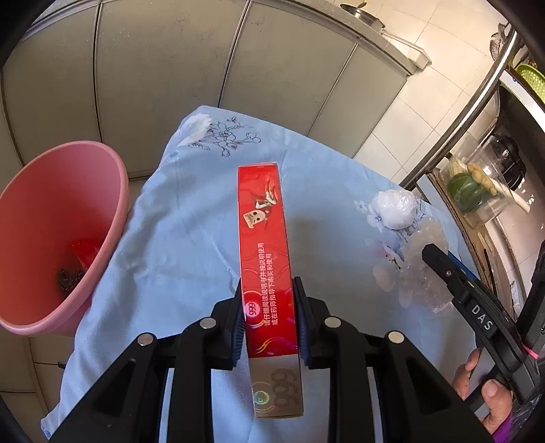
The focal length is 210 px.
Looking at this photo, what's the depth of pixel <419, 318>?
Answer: 19.9cm
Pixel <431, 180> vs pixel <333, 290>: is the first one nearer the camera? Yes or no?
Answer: no
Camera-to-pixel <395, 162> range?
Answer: 85.0cm
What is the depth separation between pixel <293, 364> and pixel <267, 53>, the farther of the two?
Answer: 37.3cm
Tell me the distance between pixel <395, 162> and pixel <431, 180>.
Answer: 55.2cm
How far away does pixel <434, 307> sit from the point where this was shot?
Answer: 19.8cm
